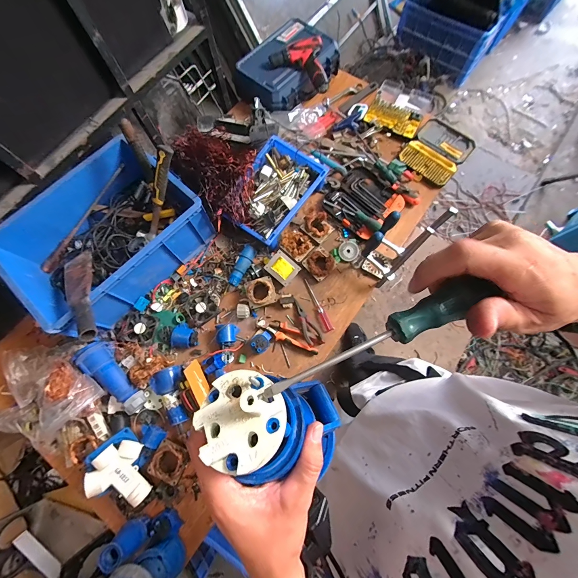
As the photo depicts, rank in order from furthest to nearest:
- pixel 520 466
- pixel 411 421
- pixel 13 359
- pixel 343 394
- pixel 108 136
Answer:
pixel 108 136 > pixel 13 359 > pixel 343 394 > pixel 411 421 > pixel 520 466

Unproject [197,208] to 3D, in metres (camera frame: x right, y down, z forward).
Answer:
(-0.244, -0.214, 0.764)

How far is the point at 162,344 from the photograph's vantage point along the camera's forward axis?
2.684ft

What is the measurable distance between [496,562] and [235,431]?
19.4cm

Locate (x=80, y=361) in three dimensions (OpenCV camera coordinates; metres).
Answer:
(-0.530, 0.186, 0.729)

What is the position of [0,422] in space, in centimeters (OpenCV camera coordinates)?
(-76.3, 35.3, 75.8)

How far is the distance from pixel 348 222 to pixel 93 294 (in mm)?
729

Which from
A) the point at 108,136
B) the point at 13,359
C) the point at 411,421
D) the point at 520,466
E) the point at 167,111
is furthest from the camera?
the point at 167,111

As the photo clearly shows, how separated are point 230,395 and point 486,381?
0.437 meters

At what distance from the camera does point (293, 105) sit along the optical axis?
3.369ft

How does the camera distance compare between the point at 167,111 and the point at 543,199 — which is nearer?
the point at 167,111

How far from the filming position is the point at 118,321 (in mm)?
836

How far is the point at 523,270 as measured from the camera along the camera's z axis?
17.1cm

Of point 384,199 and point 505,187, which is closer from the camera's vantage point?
point 384,199

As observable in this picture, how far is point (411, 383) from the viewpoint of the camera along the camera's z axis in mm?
486

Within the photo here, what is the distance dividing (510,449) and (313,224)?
753 millimetres

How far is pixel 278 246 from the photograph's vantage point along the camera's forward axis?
888 millimetres

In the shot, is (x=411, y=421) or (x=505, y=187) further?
(x=505, y=187)

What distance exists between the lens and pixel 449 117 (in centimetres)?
221.4

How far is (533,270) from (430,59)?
9.038 feet

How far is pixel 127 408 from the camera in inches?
27.99

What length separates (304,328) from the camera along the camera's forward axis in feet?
2.697

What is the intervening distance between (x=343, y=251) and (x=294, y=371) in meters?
0.395
